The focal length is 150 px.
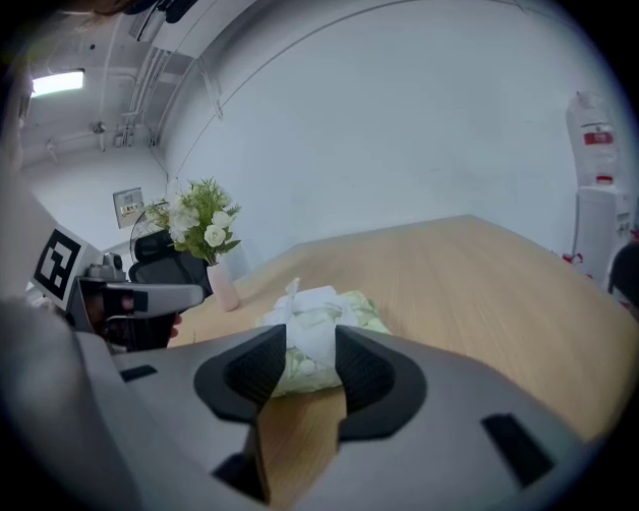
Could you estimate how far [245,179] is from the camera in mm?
1021

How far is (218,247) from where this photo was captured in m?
0.317

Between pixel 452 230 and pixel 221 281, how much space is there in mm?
718

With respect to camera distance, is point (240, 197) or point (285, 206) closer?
point (285, 206)

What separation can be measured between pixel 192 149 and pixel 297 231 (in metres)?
1.597

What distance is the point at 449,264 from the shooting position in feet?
0.885

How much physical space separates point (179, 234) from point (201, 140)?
1635 mm

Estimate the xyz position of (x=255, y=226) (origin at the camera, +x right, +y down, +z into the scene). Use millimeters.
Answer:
(-505, -229, 1152)

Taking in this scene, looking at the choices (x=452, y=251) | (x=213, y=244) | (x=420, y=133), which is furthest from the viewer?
(x=420, y=133)

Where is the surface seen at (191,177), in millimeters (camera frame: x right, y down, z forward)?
(-1461, -888, 1328)

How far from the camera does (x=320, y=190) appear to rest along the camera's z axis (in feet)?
2.725

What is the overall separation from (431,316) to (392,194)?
66.2 cm

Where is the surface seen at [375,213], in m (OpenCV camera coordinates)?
(0.291, -0.217, 0.749)

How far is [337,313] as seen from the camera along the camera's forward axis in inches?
5.87

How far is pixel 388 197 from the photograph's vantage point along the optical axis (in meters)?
0.695

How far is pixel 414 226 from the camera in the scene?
611mm

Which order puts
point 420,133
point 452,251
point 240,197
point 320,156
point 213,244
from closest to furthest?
point 213,244, point 452,251, point 420,133, point 320,156, point 240,197

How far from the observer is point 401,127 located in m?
0.538

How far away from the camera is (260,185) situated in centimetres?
98.6

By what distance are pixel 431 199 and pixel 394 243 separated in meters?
0.374

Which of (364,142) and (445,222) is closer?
(445,222)

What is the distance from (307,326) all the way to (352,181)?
0.773 m
